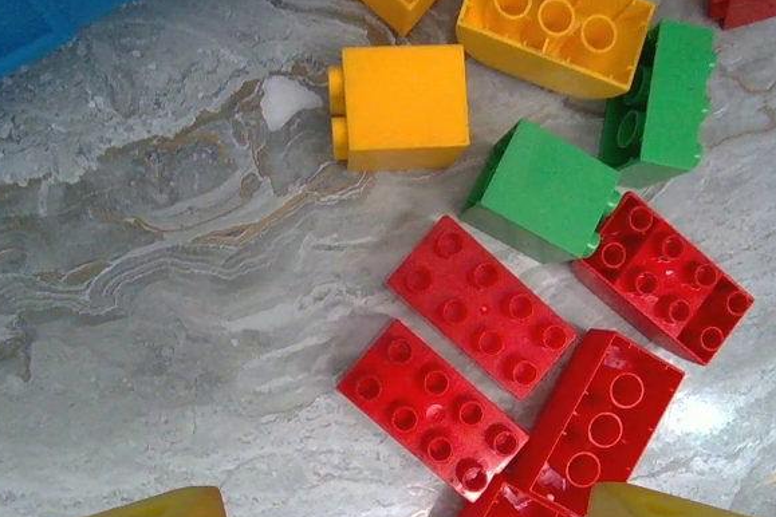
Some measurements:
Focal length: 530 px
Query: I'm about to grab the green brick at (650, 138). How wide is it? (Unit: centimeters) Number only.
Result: 3
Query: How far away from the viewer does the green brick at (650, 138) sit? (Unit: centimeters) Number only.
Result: 17
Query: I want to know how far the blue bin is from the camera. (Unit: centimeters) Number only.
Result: 15
